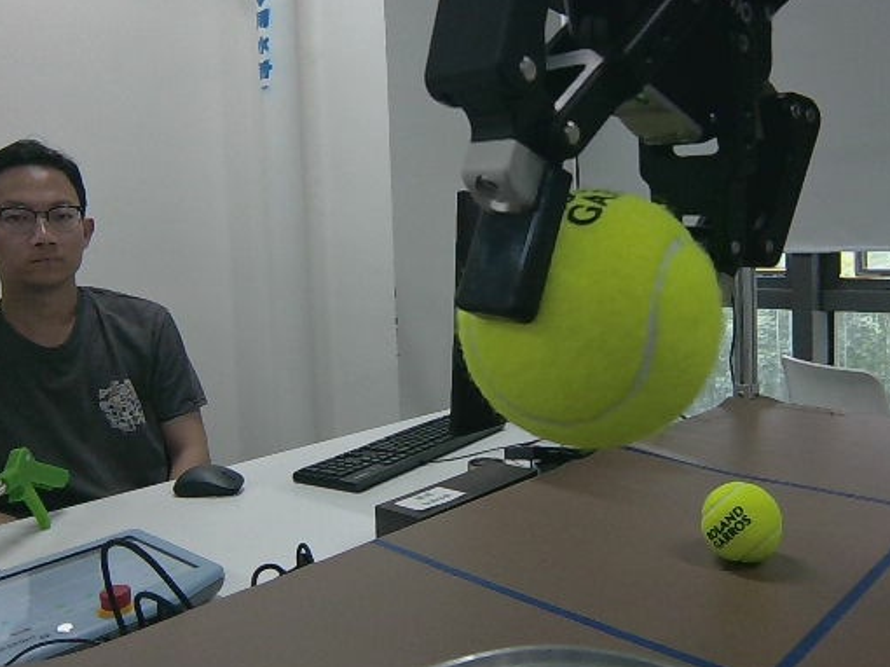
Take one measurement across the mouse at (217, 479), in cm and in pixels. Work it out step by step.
Physical span ≈ 10.1 cm
Edges: (174, 481), (242, 478)
Span in pixels = √((242 - 174)² + (481 - 478)²) = 68 px
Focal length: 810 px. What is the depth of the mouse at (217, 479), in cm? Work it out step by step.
Distance = focal length × physical span / span in pixels = 810 × 10.1 / 68 = 120.3 cm
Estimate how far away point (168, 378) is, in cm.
156.6
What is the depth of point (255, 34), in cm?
267.2
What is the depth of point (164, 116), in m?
2.500
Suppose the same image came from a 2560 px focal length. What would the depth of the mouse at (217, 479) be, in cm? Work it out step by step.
Distance = focal length × physical span / span in pixels = 2560 × 10.1 / 68 = 380.2 cm
